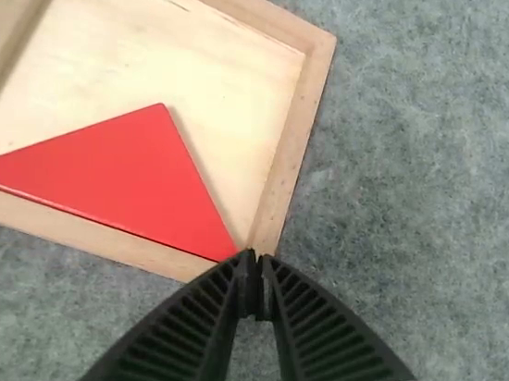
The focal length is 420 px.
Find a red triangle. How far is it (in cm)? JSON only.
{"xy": [115, 193], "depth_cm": 14.0}
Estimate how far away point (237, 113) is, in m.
0.174
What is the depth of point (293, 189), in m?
0.175
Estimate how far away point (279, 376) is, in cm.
15.7
